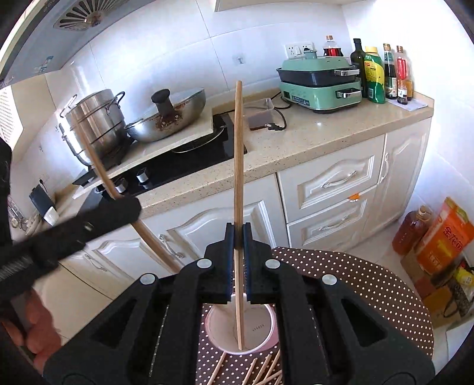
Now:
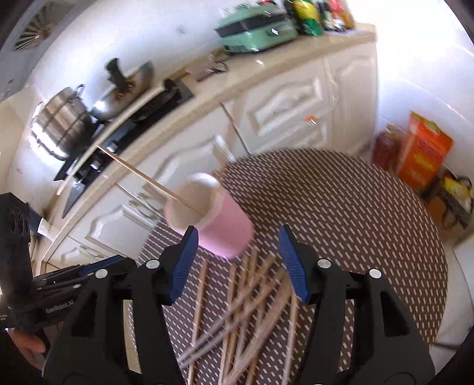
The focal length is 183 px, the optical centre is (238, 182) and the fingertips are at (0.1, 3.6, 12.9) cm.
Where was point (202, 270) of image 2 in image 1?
[219, 360]
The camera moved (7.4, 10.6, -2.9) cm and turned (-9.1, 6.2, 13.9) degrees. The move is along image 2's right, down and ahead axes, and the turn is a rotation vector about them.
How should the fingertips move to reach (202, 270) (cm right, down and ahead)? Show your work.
In image 1: (219, 360)
Lens distortion: too large to triangulate
Depth by eye ≈ 27.4 cm
Right of the camera ≈ -5.9 cm
Down from the camera ≈ 14.6 cm
Offset = (right, down, depth) - fingertips = (-5.9, 14.6, 27.4) - (0.1, 3.6, 12.9) = (-6.0, 11.0, 14.5) cm
Is that point where the fingertips would close? no
